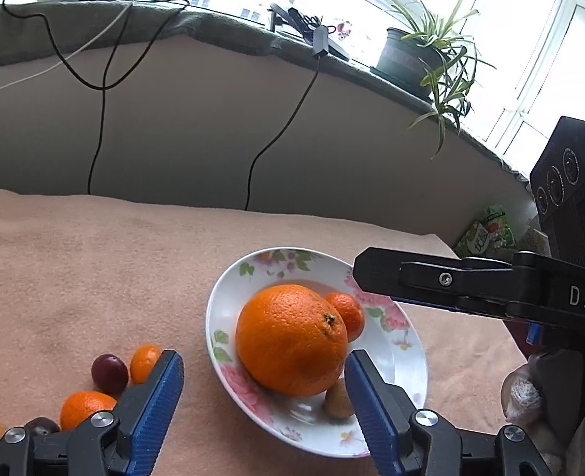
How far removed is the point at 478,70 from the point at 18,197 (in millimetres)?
1942

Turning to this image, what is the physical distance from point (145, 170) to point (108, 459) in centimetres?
41.2

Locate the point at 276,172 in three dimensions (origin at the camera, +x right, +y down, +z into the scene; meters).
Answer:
(-0.023, -0.103, 0.491)

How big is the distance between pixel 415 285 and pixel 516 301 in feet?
0.135

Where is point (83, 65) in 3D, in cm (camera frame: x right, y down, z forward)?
(-24.3, -21.9, 28.2)

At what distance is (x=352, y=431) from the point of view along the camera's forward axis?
17.4 cm

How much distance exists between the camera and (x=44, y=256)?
0.642ft

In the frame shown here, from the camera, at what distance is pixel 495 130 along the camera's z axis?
5.630 ft

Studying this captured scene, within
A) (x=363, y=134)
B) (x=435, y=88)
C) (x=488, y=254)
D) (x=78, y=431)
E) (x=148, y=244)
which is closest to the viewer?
(x=78, y=431)

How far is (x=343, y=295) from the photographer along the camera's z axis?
0.796 feet

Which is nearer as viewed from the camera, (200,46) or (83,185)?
(200,46)

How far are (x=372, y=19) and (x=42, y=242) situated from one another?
138.2 centimetres

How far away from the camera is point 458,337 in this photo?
13.02 inches

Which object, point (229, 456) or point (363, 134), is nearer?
point (229, 456)

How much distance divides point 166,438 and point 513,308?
0.590 ft

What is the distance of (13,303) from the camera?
0.155 m

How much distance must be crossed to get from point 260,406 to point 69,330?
134 millimetres

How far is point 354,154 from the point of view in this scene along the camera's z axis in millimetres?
526

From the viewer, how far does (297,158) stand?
1.605ft

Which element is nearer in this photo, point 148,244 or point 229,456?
point 229,456

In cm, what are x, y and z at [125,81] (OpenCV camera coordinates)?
(-19.7, -19.9, 31.9)

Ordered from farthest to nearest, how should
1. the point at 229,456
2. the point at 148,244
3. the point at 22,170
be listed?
the point at 22,170 → the point at 148,244 → the point at 229,456

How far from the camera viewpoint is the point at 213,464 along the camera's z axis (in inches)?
5.59
